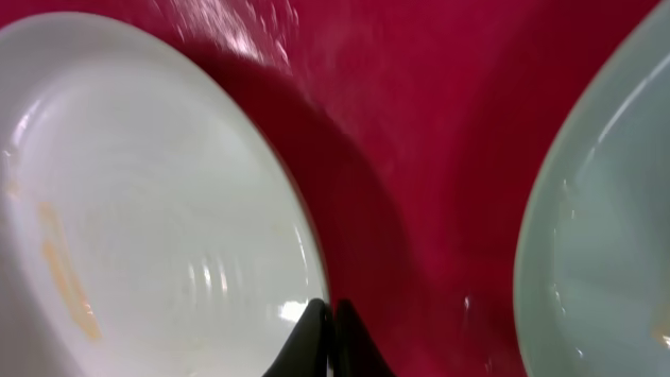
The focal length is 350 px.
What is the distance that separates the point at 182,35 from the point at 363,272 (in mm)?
106

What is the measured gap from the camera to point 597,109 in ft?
0.313

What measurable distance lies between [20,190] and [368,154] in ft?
0.479

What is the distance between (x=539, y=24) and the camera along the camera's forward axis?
93mm

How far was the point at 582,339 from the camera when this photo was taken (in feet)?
0.340

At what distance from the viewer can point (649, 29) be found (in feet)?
0.277

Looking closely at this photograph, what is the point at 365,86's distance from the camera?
0.355 ft

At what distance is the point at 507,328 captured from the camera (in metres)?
0.116

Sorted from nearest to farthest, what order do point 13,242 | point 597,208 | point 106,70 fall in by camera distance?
point 597,208, point 106,70, point 13,242

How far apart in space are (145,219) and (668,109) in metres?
0.163

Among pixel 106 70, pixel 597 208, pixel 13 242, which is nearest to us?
pixel 597 208

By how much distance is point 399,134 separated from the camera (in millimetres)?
109

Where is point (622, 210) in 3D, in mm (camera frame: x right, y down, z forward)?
(81, 6, 98)

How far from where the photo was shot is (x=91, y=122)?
12.5 centimetres

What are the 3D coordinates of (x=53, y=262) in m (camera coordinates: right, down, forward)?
(-0.120, 0.032, 0.143)

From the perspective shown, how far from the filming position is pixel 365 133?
0.112m

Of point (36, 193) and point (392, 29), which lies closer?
point (392, 29)

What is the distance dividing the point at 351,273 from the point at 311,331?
5.5cm

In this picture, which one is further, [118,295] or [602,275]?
[118,295]

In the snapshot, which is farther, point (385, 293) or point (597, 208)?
point (385, 293)

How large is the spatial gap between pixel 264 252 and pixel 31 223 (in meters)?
0.110

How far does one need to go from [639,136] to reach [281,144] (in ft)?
0.341

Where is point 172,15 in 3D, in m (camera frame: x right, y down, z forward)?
(-0.057, -0.061, 0.119)
